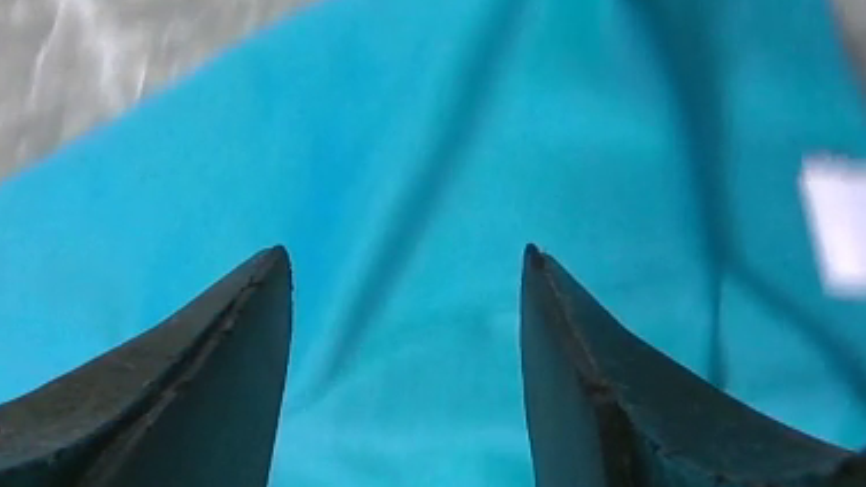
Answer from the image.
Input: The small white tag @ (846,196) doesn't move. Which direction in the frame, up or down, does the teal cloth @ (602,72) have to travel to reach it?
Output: down
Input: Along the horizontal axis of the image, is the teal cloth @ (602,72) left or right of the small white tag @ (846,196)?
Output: left
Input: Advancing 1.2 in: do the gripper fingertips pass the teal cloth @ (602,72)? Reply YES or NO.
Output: NO
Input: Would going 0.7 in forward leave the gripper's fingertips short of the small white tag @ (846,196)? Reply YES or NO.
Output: YES
